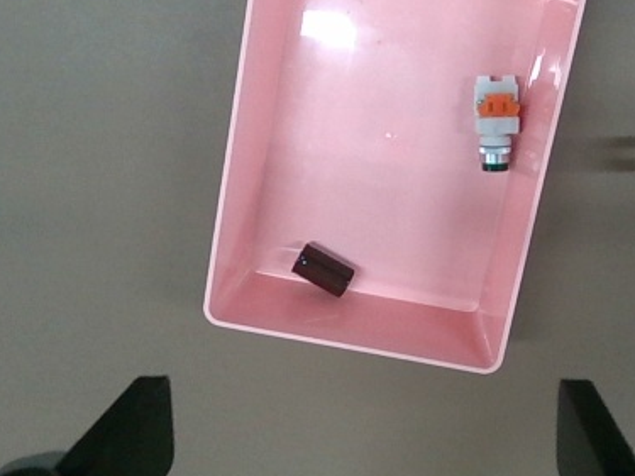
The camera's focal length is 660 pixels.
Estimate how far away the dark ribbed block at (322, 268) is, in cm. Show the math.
True size ≈ 5.3 cm
Edges: (298, 255), (348, 283)
Size in pixels = √((348 - 298)² + (283 - 255)²) = 57 px
Distance from the camera = focal length · true size / size in pixels = 660 · 5.3 / 57 = 61.4 cm
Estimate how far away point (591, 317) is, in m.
0.624
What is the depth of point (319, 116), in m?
0.587
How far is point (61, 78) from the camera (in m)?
0.585
